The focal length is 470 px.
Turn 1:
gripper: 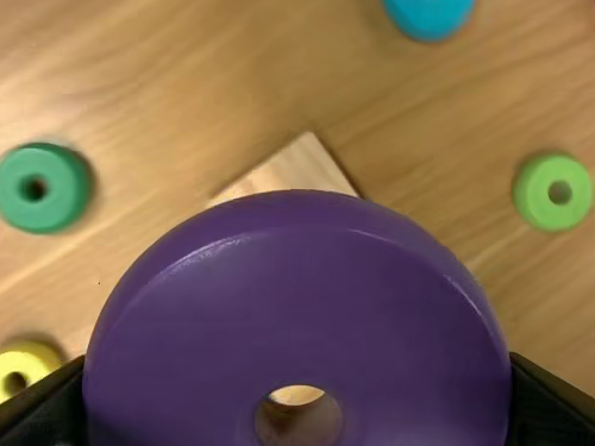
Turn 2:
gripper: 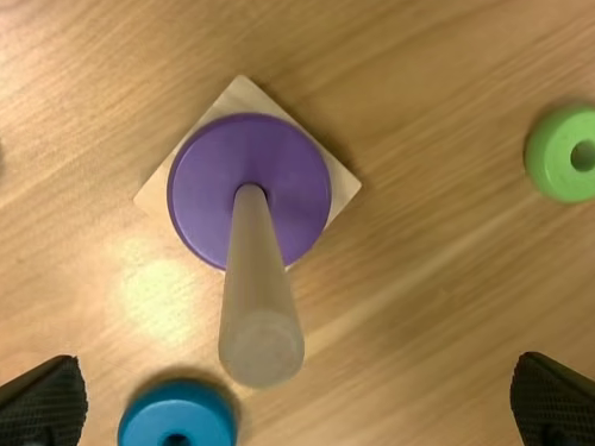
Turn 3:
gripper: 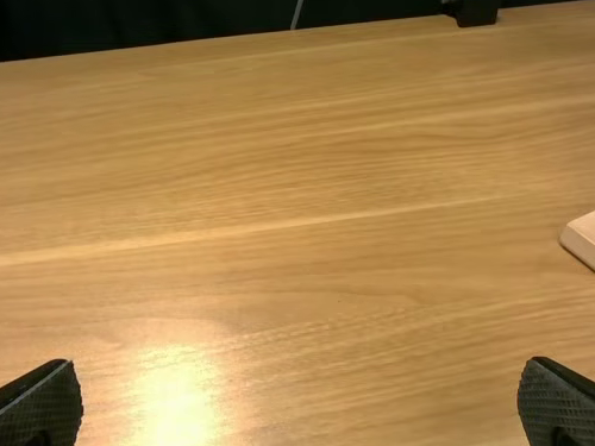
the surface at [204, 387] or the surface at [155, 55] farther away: the surface at [155, 55]
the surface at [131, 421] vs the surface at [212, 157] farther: the surface at [212, 157]
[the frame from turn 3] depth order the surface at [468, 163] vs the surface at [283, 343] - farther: the surface at [468, 163]
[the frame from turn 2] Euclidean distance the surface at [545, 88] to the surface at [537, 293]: 12.4 cm
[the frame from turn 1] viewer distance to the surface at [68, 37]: 30.0 cm
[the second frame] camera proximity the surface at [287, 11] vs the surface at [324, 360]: the surface at [287, 11]
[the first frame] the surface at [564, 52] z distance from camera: 33.2 cm
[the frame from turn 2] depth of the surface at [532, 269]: 28.7 cm
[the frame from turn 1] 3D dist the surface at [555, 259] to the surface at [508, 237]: 4.0 cm
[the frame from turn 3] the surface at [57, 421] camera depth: 7.3 cm
